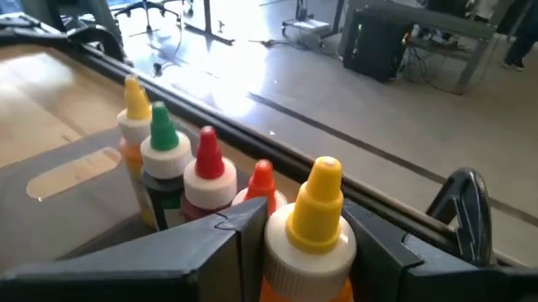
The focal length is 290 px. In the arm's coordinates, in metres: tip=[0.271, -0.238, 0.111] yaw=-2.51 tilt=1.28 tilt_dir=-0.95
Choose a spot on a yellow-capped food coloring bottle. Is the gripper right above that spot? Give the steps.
Yellow-capped food coloring bottle: pixel (315, 232)
Where the gripper would land: below the picture
Offset right in the picture ≈ -0.002 m
Offset up in the picture ≈ -0.027 m (measured in the arm's xy plane; from this camera angle, the point appears above the landing spot)
Picture right, in the arm's axes = (cos(yaw), sin(yaw)) = (cos(-2.51), sin(-2.51)) = (-0.807, -0.590)
Picture up, in the arm's axes = (-sin(yaw), cos(yaw)) = (0.590, -0.807)
Move = offset right × picture right + offset up × picture up = -0.002 × (-0.807, -0.590) + (-0.027) × (0.590, -0.807) = (-0.014, 0.023) m
New position = tip + move = (0.271, -0.238) + (-0.014, 0.023) = (0.257, -0.215) m
Length of the move = √((-0.014)² + 0.023²) = 0.027 m
Lined up (within 0.02 m)? 0.027 ≥ 0.02, so no
